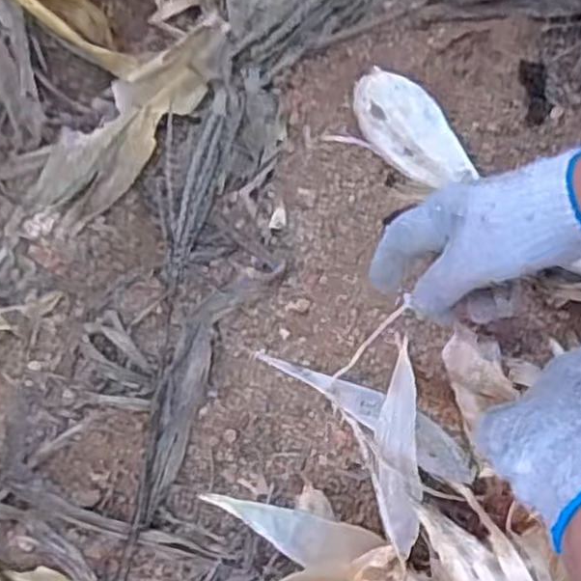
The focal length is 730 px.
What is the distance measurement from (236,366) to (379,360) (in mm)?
140

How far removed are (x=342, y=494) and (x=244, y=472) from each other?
3.75 inches

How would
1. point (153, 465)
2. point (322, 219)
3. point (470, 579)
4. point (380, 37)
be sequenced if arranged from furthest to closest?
1. point (380, 37)
2. point (322, 219)
3. point (153, 465)
4. point (470, 579)

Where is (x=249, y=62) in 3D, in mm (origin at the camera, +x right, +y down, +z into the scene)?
(-39, -247, 910)

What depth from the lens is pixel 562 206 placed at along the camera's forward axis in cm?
38.2

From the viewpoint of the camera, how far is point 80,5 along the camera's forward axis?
0.89 m

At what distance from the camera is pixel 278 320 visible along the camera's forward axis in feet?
2.38

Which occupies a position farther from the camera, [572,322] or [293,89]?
[293,89]

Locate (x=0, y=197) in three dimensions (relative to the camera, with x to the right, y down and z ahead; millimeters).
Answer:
(-314, -92, 898)

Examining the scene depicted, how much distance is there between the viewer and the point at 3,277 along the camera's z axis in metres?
0.87

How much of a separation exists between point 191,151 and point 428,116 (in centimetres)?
26.3

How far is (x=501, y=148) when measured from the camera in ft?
2.47

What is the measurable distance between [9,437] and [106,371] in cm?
11.9

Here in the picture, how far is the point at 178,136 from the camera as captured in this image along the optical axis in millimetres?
874

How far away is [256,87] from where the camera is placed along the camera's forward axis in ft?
2.94

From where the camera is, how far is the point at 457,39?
83.2 cm

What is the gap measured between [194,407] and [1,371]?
0.23 meters

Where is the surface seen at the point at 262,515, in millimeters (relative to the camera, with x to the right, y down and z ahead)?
(-22, 174, 549)

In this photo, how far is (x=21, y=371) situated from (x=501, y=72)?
1.914 feet

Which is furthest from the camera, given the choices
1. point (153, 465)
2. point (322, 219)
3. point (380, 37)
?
point (380, 37)

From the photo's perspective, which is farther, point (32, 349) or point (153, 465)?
point (32, 349)

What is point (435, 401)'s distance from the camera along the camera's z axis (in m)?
0.66

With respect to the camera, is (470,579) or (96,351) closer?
(470,579)
